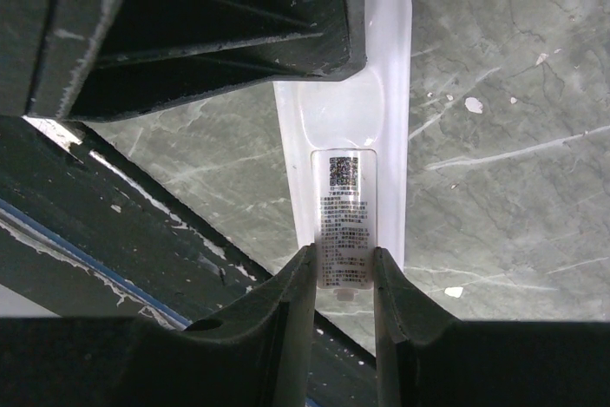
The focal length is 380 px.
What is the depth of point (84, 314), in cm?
22.2
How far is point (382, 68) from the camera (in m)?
0.132
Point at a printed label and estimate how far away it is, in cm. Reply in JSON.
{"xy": [344, 168], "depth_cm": 14.3}
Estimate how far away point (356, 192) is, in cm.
14.5
